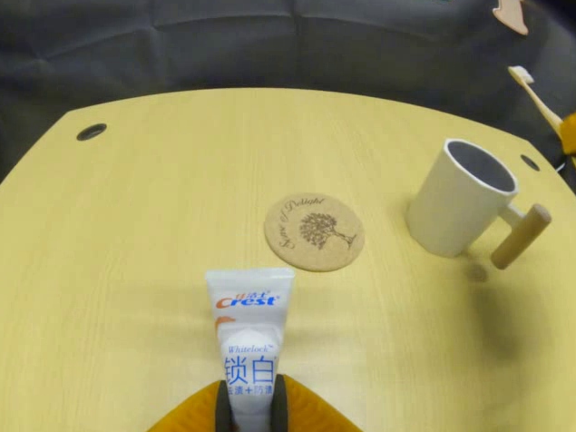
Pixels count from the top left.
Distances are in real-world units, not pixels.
Q: How far is the spot at (346, 217) to the spot at (399, 83)? A rough figure will do.
A: roughly 672 millimetres
Q: I'd like the distance from the camera to the spot at (346, 217). A rough figure will do.
A: Roughly 300 millimetres.
Q: Of the spot at (353, 238) and the spot at (341, 137), which sits deeper in the scene?
A: Looks like the spot at (341, 137).
Q: Based on this photo, what's the distance between the spot at (53, 337) and the spot at (26, 262)? A rough figure will do.
A: Looks like 116 millimetres.
